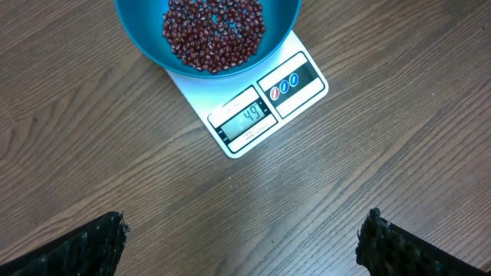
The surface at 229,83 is 23 mm above the table.
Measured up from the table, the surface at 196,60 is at 46 mm.
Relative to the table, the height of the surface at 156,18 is 48 mm.
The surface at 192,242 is 0 mm above the table.
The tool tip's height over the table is 221 mm.
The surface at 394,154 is 0 mm above the table.
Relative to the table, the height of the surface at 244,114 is 18 mm.
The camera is 318 mm above the table.
